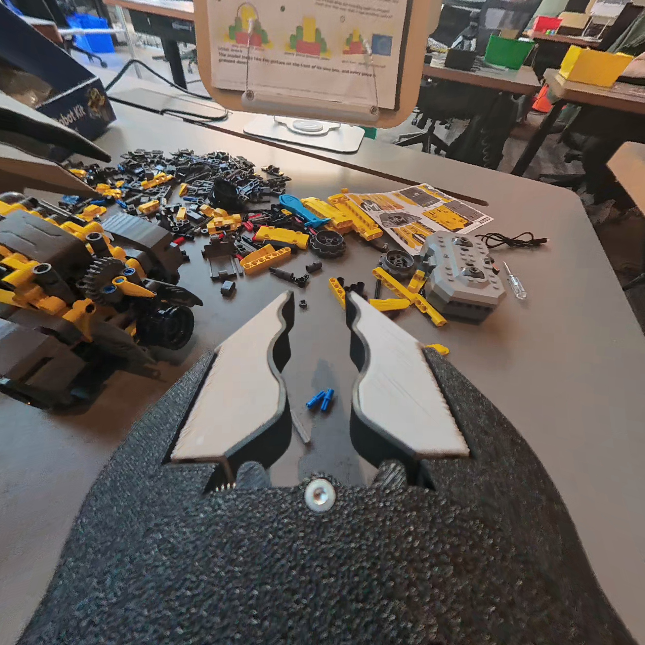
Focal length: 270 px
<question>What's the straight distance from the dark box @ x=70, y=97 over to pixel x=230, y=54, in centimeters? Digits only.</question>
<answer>23.1</answer>
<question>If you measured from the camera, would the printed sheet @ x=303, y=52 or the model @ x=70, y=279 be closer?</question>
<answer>model</answer>
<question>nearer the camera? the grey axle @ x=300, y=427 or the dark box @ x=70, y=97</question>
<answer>grey axle</answer>
